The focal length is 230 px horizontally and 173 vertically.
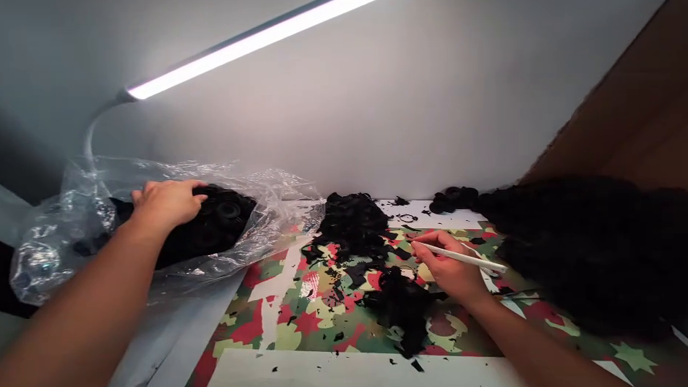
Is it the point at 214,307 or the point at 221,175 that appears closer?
the point at 214,307

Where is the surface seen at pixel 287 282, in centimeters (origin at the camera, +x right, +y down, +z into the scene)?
(-9.3, 19.9, 37.2)

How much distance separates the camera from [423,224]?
0.50 m

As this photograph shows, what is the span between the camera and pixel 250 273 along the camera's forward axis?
1.285ft

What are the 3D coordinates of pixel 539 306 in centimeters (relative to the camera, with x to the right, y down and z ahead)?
(29.3, 22.7, 31.9)

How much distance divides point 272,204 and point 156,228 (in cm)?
20.8

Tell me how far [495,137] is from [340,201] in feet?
1.55

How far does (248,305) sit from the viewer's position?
33.4 cm

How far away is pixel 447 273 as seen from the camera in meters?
0.28

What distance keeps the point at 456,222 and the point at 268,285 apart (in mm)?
423

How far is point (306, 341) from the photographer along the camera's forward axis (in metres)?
0.29

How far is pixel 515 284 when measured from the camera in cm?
34.8

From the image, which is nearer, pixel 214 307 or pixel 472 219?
pixel 214 307

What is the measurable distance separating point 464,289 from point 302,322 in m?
0.23

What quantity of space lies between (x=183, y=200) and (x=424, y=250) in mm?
347

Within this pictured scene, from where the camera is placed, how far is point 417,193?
0.59m

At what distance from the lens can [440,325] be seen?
0.980ft

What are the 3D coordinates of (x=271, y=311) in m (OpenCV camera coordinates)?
(-0.106, 0.232, 0.324)

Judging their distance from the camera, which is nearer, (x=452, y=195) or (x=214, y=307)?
(x=214, y=307)

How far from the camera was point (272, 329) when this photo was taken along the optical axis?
303mm

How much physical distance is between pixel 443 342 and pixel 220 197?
45.2 cm
